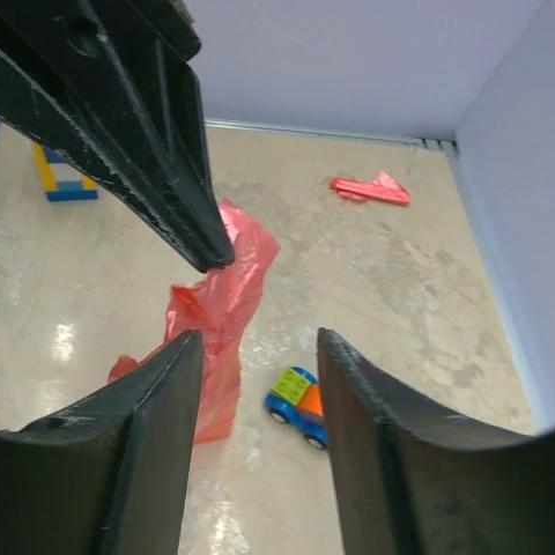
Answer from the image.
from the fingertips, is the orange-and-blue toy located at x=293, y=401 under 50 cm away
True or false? True
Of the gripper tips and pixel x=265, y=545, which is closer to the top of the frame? The gripper tips
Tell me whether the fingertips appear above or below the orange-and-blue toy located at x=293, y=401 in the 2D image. Above
